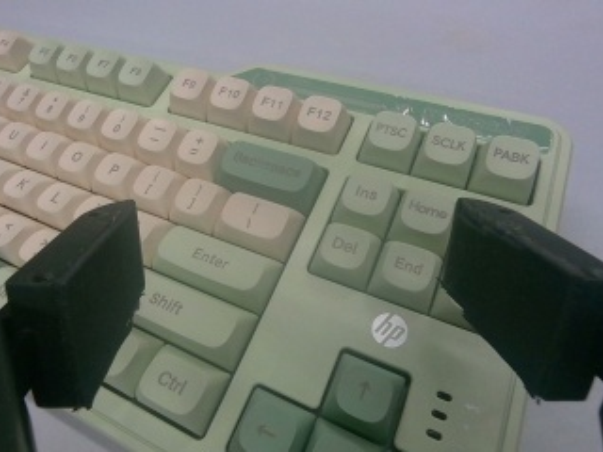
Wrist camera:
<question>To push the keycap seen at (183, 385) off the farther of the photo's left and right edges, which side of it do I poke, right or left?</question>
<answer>left</answer>
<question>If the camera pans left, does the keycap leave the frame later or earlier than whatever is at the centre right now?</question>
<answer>later</answer>
